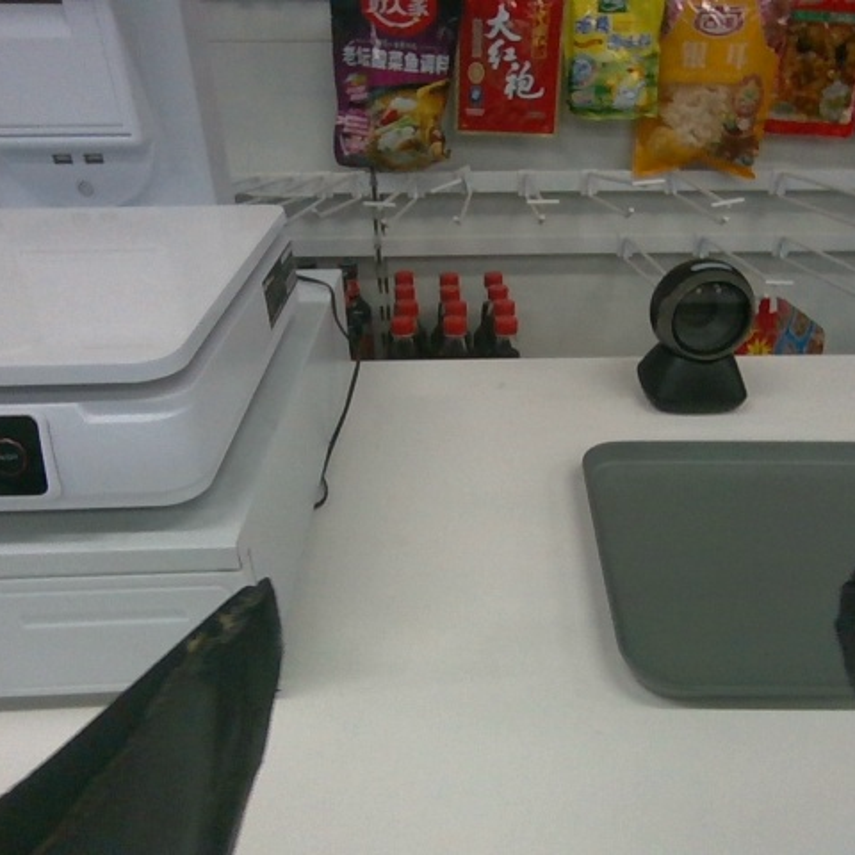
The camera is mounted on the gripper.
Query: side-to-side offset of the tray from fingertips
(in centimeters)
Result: right 16.1
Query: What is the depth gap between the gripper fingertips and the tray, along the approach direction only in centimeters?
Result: 32.1
